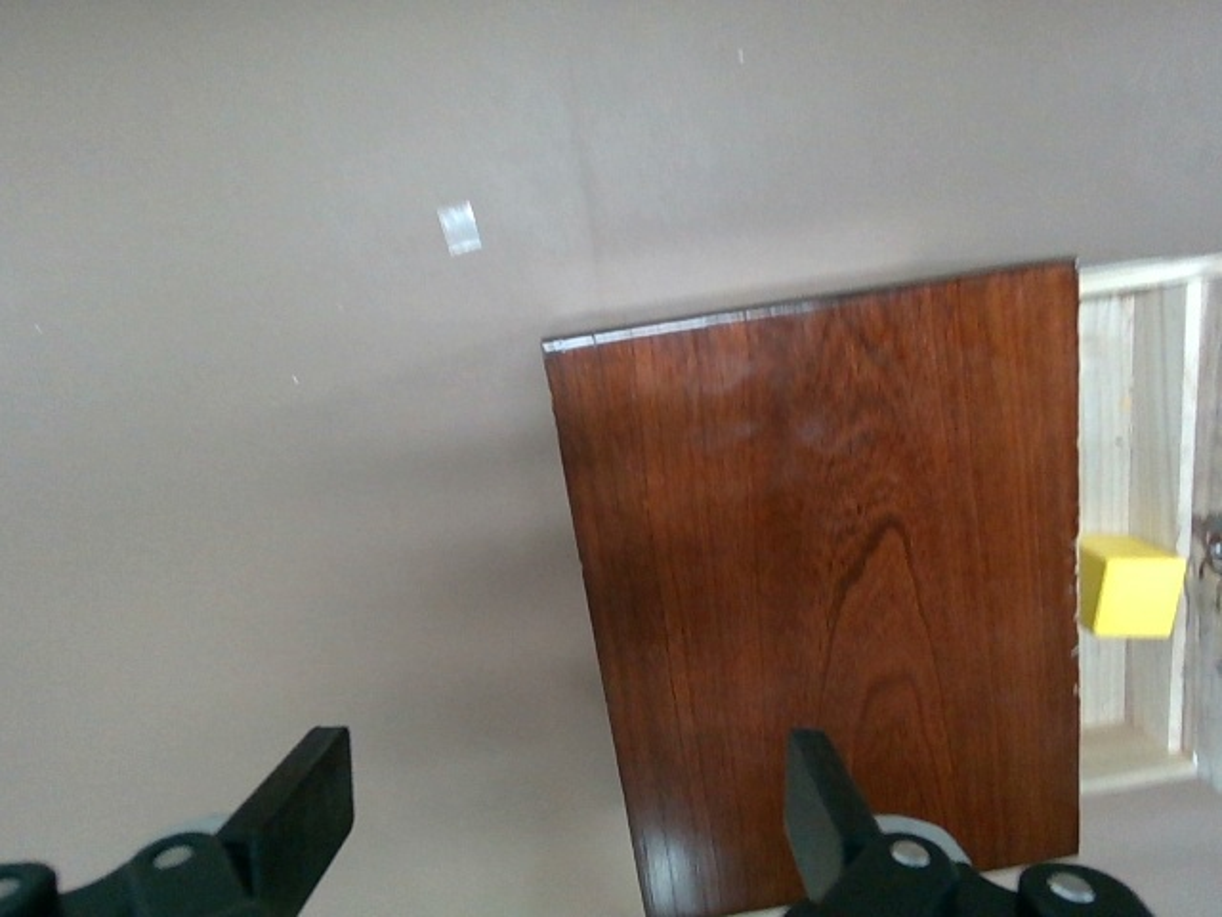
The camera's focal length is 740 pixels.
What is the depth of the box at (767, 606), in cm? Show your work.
Physical span ≈ 25.1 cm
Opposite edges: (594, 633), (1074, 559)
Apparent span = √((1074 - 594)² + (633 - 559)²) = 486 px
Depth = focal length · physical span / apparent span = 740 · 25.1 / 486 = 38.2 cm
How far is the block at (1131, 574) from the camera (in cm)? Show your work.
Physical span ≈ 6.2 cm
Opposite edges: (1131, 537), (1131, 639)
Apparent span = 639 - 537 = 102 px
Depth = focal length · physical span / apparent span = 740 · 6.2 / 102 = 45.0 cm
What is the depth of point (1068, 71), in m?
0.52
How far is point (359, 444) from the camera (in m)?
0.56
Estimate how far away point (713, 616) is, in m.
0.38
